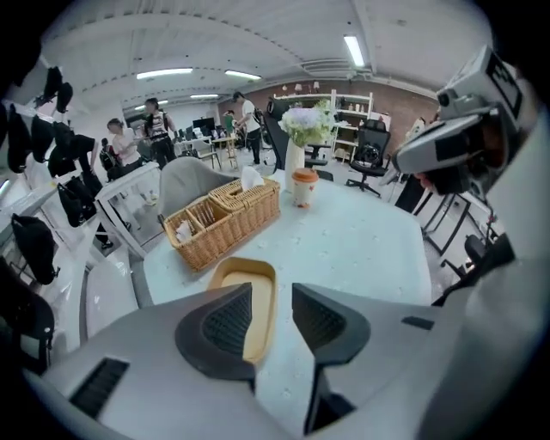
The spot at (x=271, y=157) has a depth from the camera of 136.6 inches.
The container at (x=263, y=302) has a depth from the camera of 8.7 inches.
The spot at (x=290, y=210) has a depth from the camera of 17.3 inches.
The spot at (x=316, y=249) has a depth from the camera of 12.3 inches.
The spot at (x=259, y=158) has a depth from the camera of 129.6 inches.
